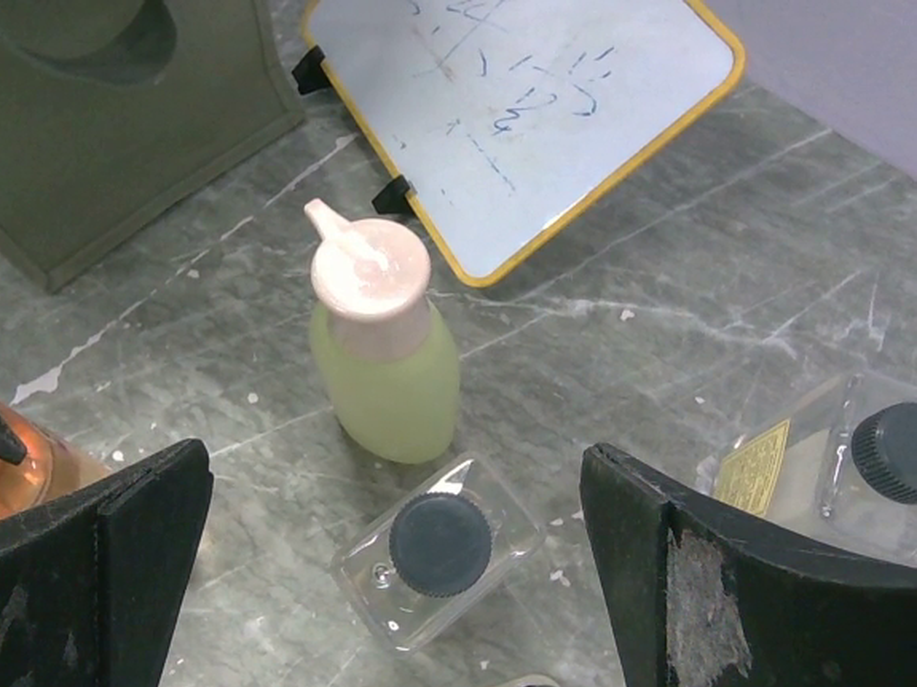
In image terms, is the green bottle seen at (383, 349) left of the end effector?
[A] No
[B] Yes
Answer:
[B] Yes
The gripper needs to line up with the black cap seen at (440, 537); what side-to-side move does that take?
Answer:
Right 1.1 cm
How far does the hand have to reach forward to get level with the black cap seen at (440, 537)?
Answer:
1.1 cm
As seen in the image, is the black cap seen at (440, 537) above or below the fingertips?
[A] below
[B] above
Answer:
[A] below
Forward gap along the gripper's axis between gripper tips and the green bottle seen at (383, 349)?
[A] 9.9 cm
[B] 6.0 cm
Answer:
[A] 9.9 cm
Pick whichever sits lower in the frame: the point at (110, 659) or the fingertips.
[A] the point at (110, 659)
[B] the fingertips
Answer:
[A] the point at (110, 659)
